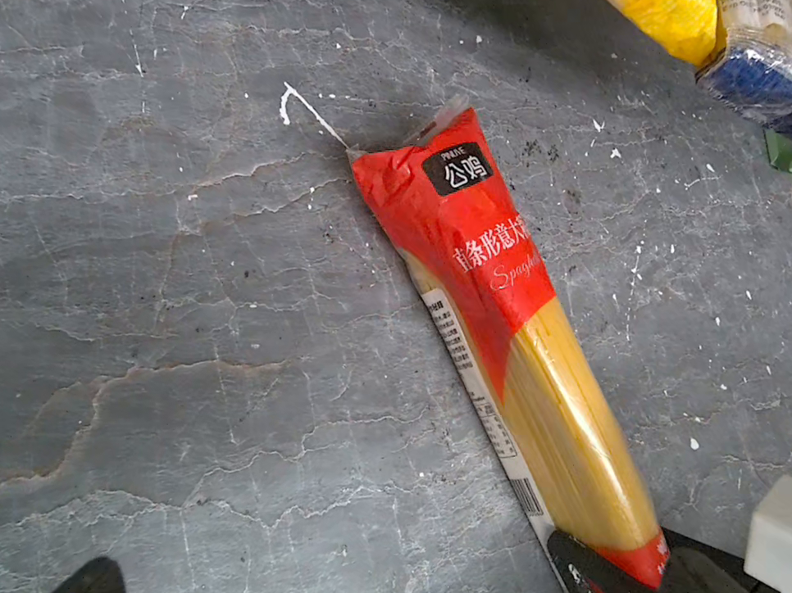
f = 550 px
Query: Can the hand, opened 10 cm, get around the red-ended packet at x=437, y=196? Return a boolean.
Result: true
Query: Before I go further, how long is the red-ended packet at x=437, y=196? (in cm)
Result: 21.3 cm
